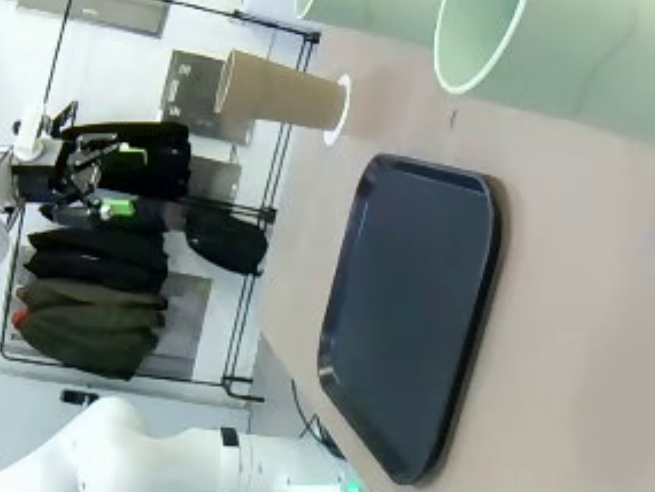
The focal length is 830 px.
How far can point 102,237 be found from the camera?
432.4 cm

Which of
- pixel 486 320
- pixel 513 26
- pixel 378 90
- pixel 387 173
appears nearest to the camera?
pixel 513 26

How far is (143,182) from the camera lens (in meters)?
4.34

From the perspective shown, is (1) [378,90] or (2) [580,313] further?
(1) [378,90]

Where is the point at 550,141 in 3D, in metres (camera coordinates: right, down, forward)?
(0.158, -0.078, 0.584)

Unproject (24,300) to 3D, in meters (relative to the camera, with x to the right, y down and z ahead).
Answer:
(-1.637, 0.250, 4.308)

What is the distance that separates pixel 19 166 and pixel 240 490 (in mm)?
551

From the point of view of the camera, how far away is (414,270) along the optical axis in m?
0.76

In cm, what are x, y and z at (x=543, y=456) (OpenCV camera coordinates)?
(13.8, 13.3, 50.9)

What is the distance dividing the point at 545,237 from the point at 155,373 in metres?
4.36

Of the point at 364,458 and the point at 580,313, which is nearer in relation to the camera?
the point at 580,313

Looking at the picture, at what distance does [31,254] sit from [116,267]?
491 millimetres

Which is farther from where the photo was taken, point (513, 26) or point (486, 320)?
point (486, 320)

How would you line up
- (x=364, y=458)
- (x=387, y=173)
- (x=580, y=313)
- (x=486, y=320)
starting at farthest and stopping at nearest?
1. (x=387, y=173)
2. (x=364, y=458)
3. (x=486, y=320)
4. (x=580, y=313)

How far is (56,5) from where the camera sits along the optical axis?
4.32 meters

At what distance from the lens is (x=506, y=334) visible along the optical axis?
58.6 centimetres

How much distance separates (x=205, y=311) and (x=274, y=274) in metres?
3.55

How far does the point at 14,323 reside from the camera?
4294mm

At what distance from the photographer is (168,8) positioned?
4483mm

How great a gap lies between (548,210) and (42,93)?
4.24 meters

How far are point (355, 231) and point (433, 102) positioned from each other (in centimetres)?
18.8

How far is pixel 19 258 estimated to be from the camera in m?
4.38

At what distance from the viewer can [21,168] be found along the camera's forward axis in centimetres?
106.6
